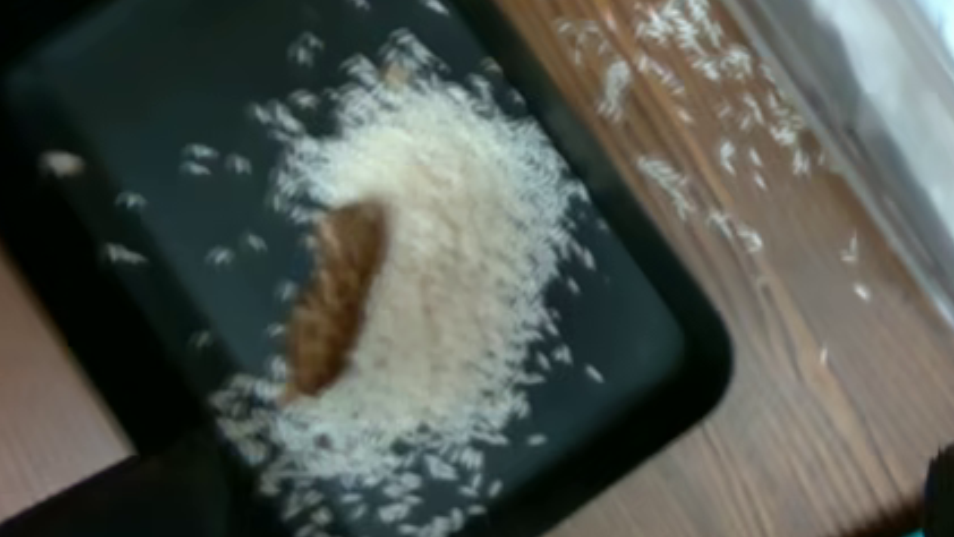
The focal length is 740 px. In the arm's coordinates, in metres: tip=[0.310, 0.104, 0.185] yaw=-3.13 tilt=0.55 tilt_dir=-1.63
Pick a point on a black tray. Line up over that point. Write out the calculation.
Black tray: pixel (28, 53)
Going straight down, the gripper lands at: (551, 346)
Offset right in the picture ≈ -0.207 m
Offset up in the picture ≈ 0.111 m
Picture right, in the arm's axes = (cos(yaw), sin(yaw)) = (cos(-3.13), sin(-3.13)) = (-1.000, -0.012)
Picture up, in the arm's axes = (-sin(yaw), cos(yaw)) = (0.012, -1.000)
Move = offset right · picture right + offset up · picture up = -0.207 · (-1.000, -0.012) + 0.111 · (0.012, -1.000) = (0.208, -0.109) m
Goal = tip + move = (0.310, 0.104) + (0.208, -0.109) = (0.518, -0.005) m
Distance to move = √(0.208² + (-0.109)²) = 0.235 m
Lined up already (within 0.02 m)? 0.235 ≥ 0.02, so no
